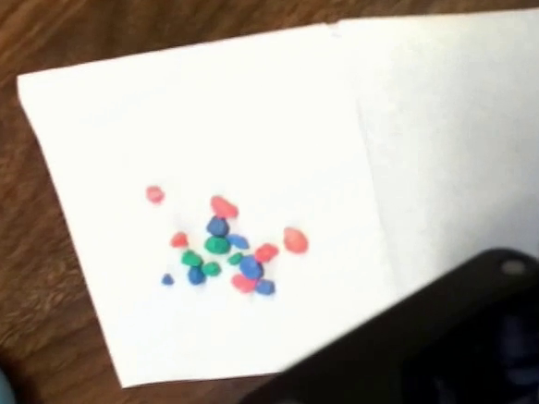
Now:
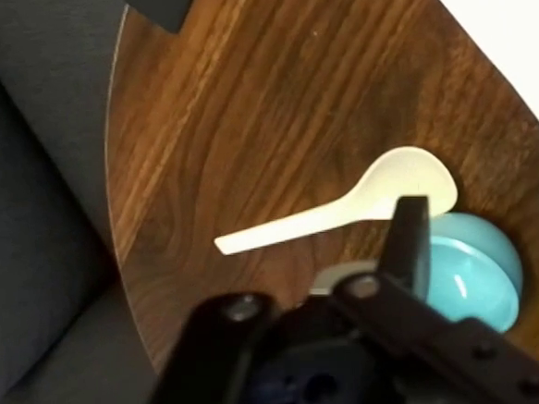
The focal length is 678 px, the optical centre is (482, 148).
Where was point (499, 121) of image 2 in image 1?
[35, 252]
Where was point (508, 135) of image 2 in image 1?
[43, 271]
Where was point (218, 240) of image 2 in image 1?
out of view
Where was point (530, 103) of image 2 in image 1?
[71, 242]
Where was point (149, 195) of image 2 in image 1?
out of view
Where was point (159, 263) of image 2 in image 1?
out of view
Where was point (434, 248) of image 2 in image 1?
out of view
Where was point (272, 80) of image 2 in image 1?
out of view
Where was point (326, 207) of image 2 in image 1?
out of view
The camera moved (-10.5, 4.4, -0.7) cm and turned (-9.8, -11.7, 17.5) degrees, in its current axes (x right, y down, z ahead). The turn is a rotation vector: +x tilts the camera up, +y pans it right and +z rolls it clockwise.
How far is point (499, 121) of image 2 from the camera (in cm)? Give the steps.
In image 1: (35, 252)
Lens distortion: small
Corrected for the turn = (35, 252) rotated by (9.8, 11.7, -17.5) degrees = (246, 227)
Disparity in x = 246 − 499 = -253 px
Pixels from centre = 246 − 482 = -236 px
Depth = (focal length × move right − pixels from centre × move ahead) ÷ disparity = (678 × (-10.5) − (-236) × (-0.7)) ÷ (-253) = (-7119 − 165.2) ÷ (-253) = -7284.2 ÷ (-253) = 28.8 cm
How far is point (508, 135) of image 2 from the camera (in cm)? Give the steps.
In image 1: (43, 271)
Lens distortion: small
Corrected for the turn = (43, 271) rotated by (9.8, 11.7, -17.5) degrees = (258, 240)
Disparity in x = 258 − 508 = -250 px
Pixels from centre = 258 − 482 = -224 px
Depth = (focal length × move right − pixels from centre × move ahead) ÷ disparity = (678 × (-10.5) − (-224) × (-0.7)) ÷ (-250) = (-7119 − 156.8) ÷ (-250) = -7275.8 ÷ (-250) = 29.1 cm
